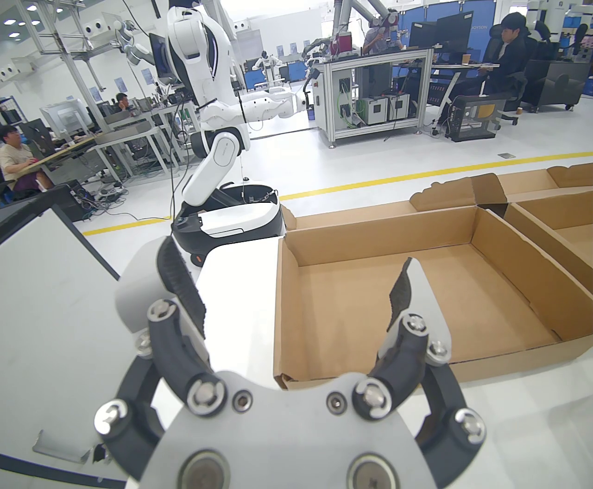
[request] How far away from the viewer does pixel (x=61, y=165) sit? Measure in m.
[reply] 2.69
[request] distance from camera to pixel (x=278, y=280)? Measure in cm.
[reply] 28
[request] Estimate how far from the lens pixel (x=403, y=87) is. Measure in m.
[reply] 2.86
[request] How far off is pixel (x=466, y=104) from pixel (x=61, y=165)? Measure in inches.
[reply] 195
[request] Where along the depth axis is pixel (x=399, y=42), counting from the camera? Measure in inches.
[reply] 100
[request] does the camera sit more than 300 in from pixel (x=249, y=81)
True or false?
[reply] false
